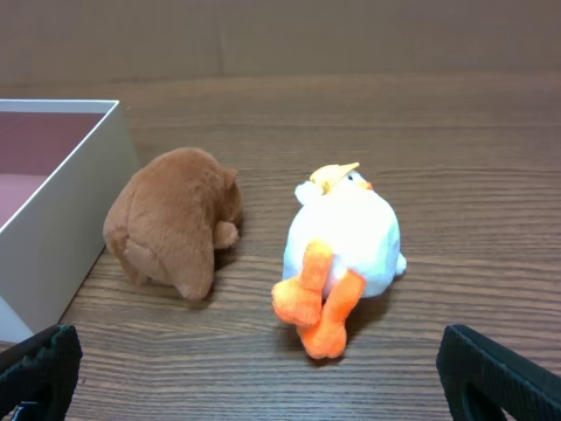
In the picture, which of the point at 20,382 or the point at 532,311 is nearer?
the point at 20,382

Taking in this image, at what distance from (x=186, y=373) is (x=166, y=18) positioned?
1.637ft

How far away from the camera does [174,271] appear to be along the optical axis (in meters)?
0.26

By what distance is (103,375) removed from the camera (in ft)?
0.78

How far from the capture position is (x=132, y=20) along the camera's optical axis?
21.32 inches

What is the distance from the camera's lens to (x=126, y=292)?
0.943 ft

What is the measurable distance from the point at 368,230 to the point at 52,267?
21.8 centimetres

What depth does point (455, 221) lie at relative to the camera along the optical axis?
1.121 ft

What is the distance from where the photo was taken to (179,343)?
25.5 centimetres

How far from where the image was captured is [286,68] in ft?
1.93

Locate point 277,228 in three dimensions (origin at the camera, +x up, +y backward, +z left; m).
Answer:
(-0.016, -0.338, 0.003)

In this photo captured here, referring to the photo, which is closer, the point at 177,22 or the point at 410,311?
the point at 410,311

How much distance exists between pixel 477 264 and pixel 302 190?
151 millimetres

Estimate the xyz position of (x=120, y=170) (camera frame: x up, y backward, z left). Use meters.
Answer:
(0.037, -0.340, 0.148)

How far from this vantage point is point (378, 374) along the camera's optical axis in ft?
0.79

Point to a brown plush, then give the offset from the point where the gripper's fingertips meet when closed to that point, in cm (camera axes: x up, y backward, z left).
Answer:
(175, 225), offset (2.5, -15.3, 6.3)

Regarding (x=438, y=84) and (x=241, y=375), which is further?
(x=438, y=84)

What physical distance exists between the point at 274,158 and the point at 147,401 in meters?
0.27
